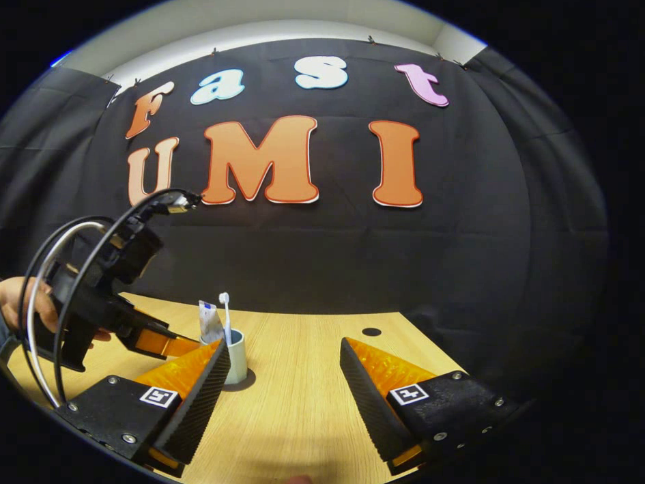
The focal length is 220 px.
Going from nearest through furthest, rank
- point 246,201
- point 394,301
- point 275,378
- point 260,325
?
point 275,378
point 260,325
point 246,201
point 394,301

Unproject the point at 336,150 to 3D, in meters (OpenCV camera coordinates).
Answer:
(0.048, -0.287, 0.561)

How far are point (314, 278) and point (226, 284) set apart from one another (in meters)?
0.274

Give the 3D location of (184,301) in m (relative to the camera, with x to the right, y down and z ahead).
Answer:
(-0.472, 0.238, 0.624)

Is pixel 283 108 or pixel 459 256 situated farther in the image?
pixel 459 256

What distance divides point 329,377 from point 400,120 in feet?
2.523

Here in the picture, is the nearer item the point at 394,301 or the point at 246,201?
the point at 246,201

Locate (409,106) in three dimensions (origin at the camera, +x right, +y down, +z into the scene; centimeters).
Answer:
(31.7, -50.1, 54.7)

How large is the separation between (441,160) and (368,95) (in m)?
0.321

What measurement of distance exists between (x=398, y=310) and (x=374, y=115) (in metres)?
0.687

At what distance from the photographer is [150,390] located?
0.162ft

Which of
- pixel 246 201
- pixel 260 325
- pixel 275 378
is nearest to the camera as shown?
pixel 275 378

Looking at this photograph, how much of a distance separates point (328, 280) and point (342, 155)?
0.400 meters

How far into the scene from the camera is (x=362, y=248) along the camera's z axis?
1.993 ft

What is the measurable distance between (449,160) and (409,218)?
26.9 cm

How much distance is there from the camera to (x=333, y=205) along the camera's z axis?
584 mm

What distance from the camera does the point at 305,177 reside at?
56.7 centimetres

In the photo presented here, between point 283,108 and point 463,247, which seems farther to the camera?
point 463,247

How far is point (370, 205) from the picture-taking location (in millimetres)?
586

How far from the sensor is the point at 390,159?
0.567 meters

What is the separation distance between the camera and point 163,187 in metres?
0.572

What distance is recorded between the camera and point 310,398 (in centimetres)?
25.6

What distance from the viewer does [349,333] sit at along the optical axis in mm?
506
